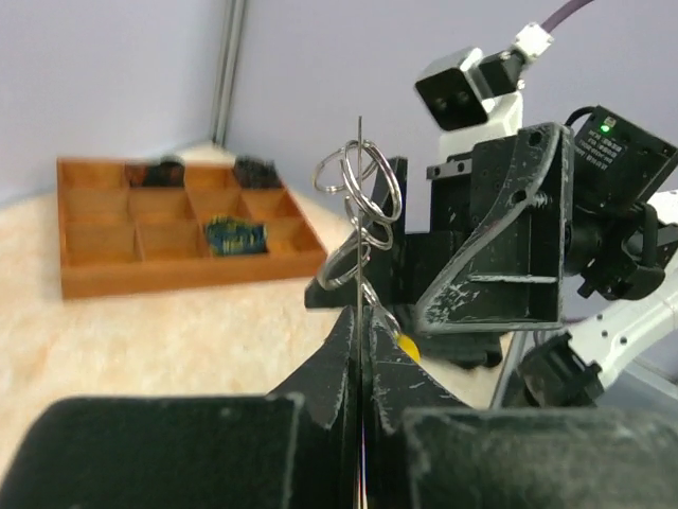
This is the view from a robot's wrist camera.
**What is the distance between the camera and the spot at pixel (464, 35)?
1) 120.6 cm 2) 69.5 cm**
2)

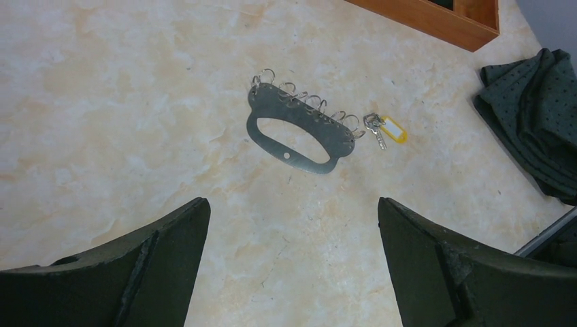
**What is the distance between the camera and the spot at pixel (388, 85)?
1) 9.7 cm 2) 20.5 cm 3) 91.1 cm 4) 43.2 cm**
4)

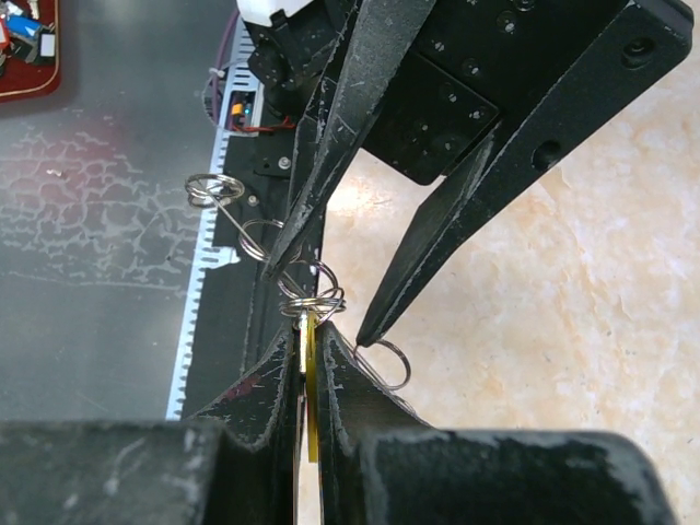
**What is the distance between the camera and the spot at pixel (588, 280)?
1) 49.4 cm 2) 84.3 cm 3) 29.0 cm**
1)

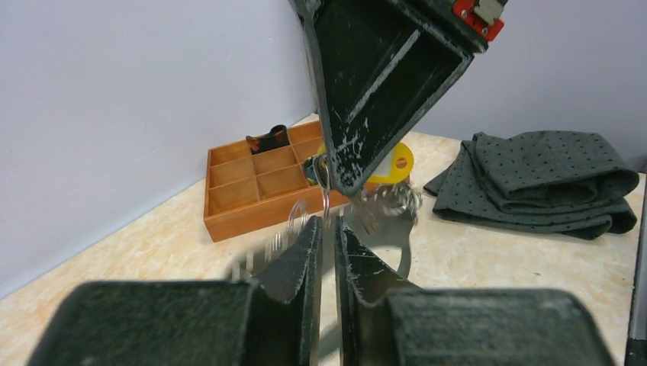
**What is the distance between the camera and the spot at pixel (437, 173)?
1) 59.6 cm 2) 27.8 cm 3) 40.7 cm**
1)

